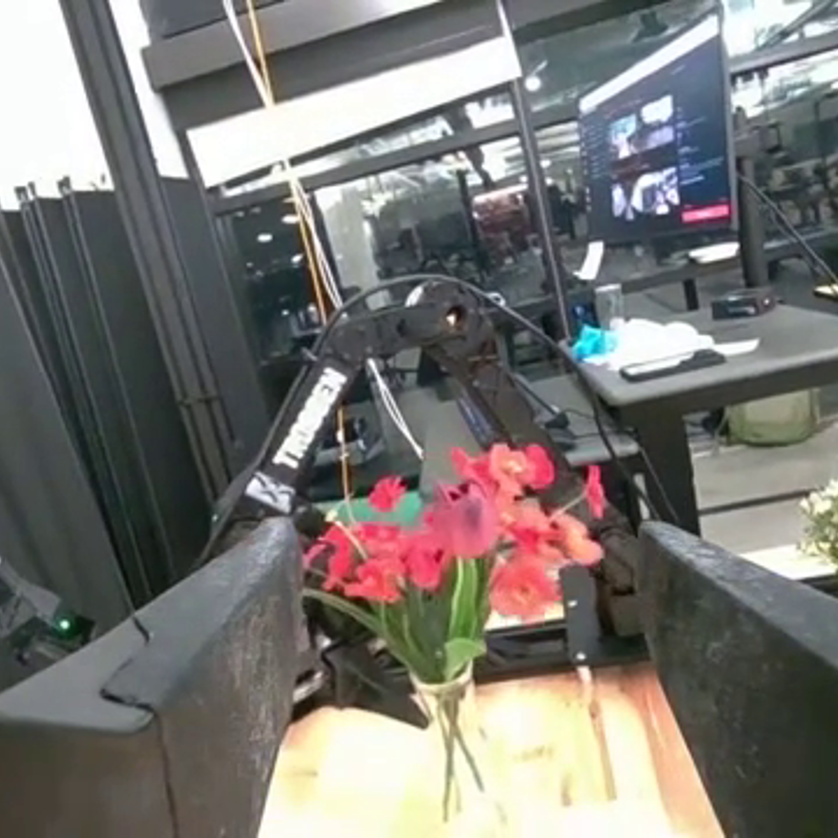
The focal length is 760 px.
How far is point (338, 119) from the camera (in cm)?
348.3
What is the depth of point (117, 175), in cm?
68.0
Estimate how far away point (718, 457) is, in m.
3.442
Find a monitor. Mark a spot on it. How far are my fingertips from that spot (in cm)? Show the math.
Where the fingertips would meet: at (484, 547), depth: about 10.9 cm
Monitor: at (657, 115), depth: about 125.2 cm
Forward = object depth - fingertip depth = 125.2 - 10.9 = 114.3 cm
Right of the fingertips: about 40.1 cm
Down from the fingertips: about -52.5 cm
Straight-line distance = sqrt(forward^2 + right^2 + down^2) = sqrt(114.3^2 + 40.1^2 + (-52.5)^2) = 132.0 cm
